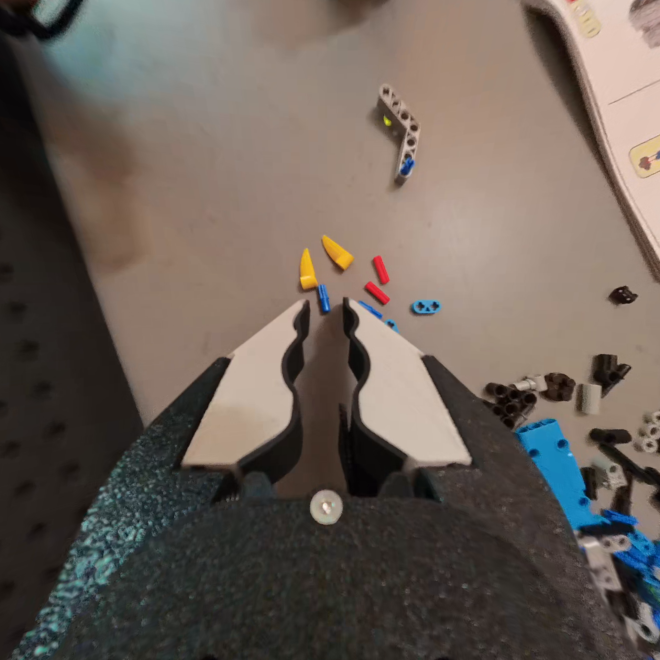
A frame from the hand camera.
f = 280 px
Does point (487, 212) appear closer to the camera than point (201, 465) in this picture? (yes/no) No.
In this picture, how far from the camera is point (560, 152) (m)? 0.161
Distance of point (415, 342) from camera < 0.068 metres? (yes/no) No.
Is distance camera to point (553, 251) smaller than 0.09 metres? (yes/no) No.
So is point (57, 322) further from the camera than 0.1 metres, would you say? (yes/no) Yes.
Give the depth of point (143, 124) relative to the camera. (Unit: m) 0.164
